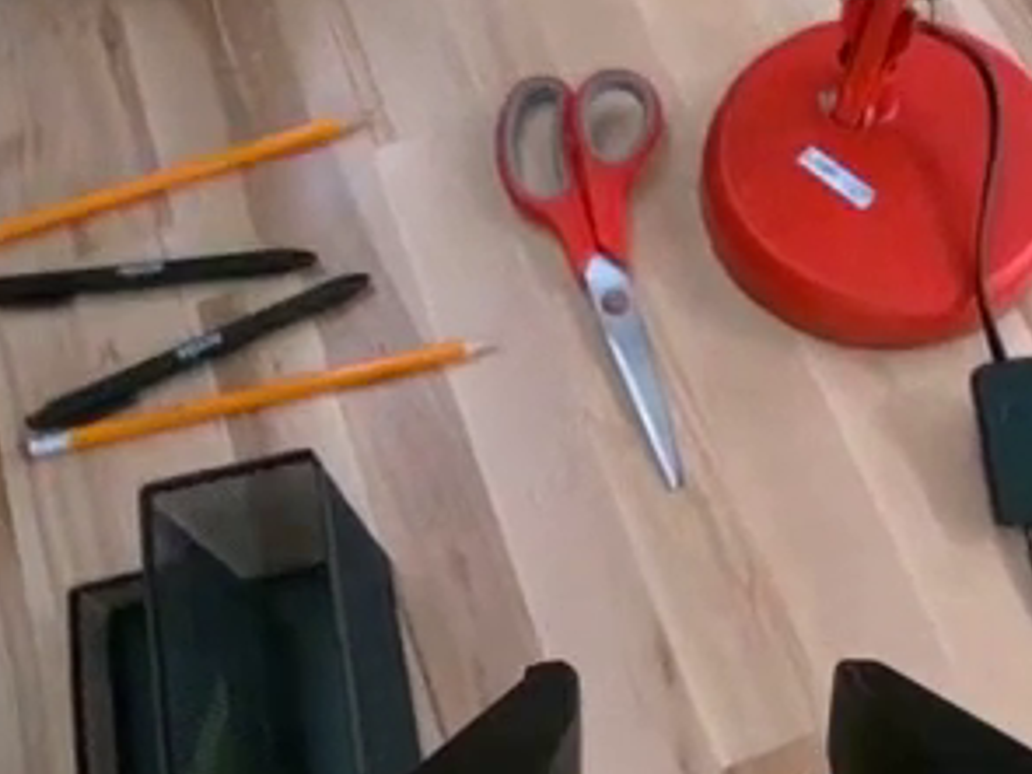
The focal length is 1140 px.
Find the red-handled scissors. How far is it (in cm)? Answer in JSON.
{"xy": [578, 131], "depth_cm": 47.3}
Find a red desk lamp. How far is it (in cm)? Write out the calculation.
Pixel: (858, 124)
Endpoints: (706, 177), (1029, 74)
Apparent span = sqrt((1029 - 706)^2 + (177 - 74)^2) = 339 px
Actual span: about 13.9 cm
Distance = focal length * actual span / apparent span = 1140 * 13.9 / 339 = 46.7 cm
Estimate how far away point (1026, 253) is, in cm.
43.5
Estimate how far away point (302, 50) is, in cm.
51.1
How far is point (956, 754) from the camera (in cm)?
8.3
